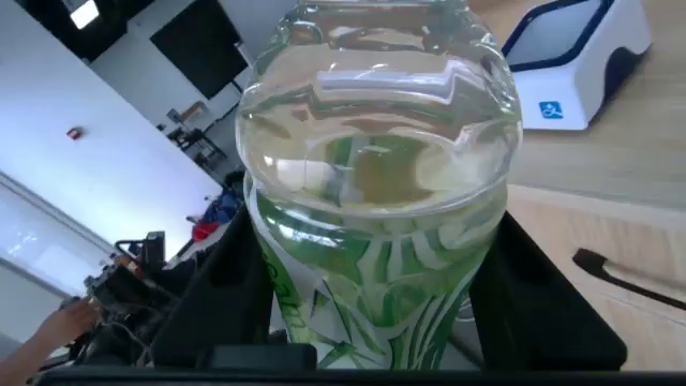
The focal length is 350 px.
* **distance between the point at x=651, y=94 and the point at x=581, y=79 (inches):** 2.0
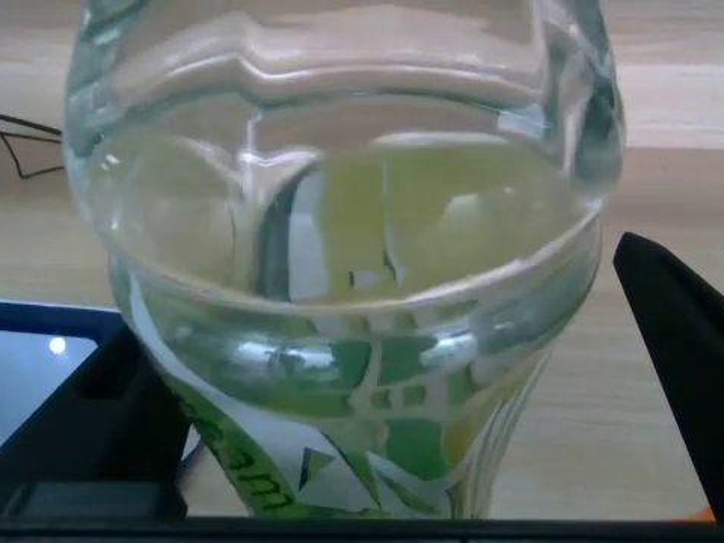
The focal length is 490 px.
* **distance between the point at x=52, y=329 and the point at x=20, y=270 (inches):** 7.5
